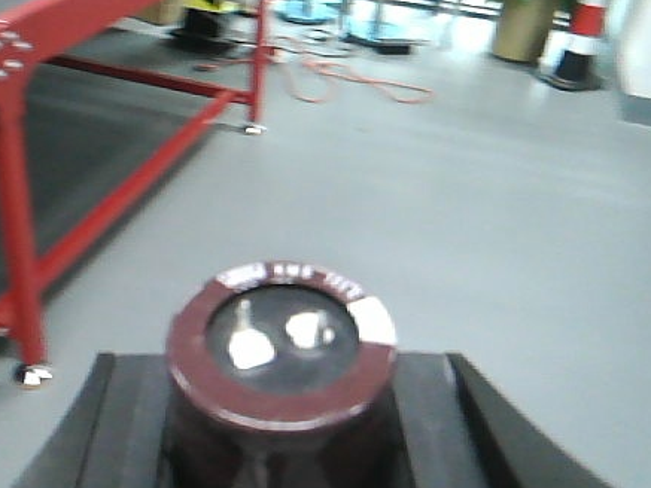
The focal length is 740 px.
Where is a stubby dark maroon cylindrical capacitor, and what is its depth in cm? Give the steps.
Position in the image: (280, 353)
Endpoints: (172, 424), (383, 424)
Apparent size = 383 - 172 = 211 px
Physical size: about 2.8 cm
Depth = focal length * physical size / apparent size = 740 * 2.8 / 211 = 9.8 cm
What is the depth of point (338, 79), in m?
3.271
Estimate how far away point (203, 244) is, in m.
2.101
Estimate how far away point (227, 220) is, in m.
2.217
